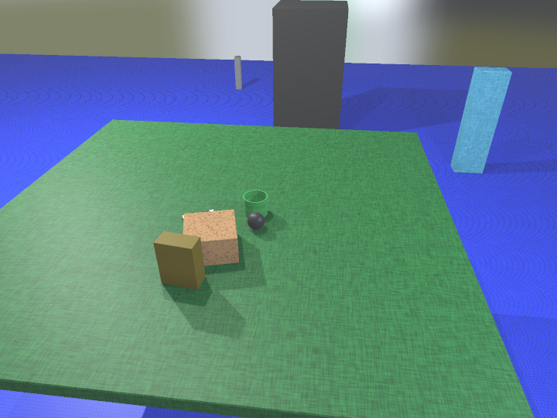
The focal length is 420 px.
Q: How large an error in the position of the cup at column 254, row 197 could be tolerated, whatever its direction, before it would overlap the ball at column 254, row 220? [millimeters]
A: 15 mm
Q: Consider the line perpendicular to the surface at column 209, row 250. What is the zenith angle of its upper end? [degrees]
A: 90°
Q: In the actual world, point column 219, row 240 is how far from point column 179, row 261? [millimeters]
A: 101 mm
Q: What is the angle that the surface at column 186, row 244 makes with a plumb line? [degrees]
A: 88°
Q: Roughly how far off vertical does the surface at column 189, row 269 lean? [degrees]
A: 0°
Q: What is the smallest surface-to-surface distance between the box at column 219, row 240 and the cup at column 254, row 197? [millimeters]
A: 66 mm
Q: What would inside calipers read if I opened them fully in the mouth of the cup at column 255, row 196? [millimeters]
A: 59 mm
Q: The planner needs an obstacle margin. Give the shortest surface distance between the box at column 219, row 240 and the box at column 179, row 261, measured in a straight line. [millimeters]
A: 16 mm
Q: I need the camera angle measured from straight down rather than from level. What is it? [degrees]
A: 57°
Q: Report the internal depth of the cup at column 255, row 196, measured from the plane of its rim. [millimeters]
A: 48 mm
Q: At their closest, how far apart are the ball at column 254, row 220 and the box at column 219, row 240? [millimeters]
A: 31 mm
